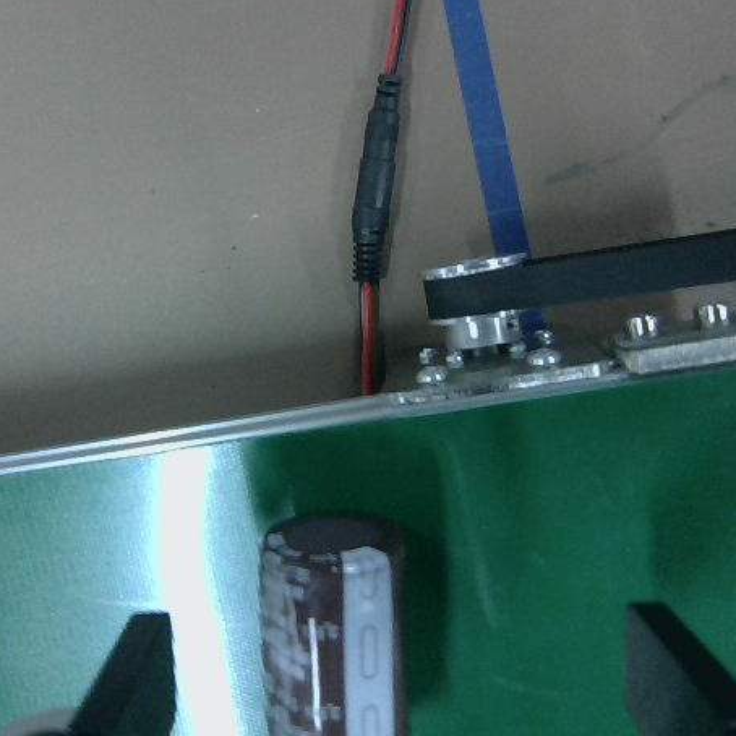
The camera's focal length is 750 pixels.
[request] the capacitor relative to the jaws, all three axes please
Give it in mm.
[reply] In the tool frame, the capacitor is offset from the fingertips by 13 mm to the left, 15 mm up and 6 mm back.
